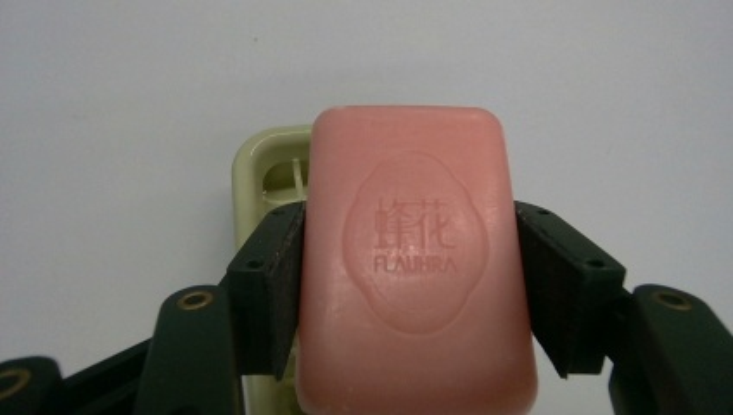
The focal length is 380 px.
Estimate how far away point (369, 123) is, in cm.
9.2
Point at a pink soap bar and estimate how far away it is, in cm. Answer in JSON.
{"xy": [415, 336], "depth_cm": 7.5}
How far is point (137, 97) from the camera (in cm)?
18.8
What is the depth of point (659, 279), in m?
0.181
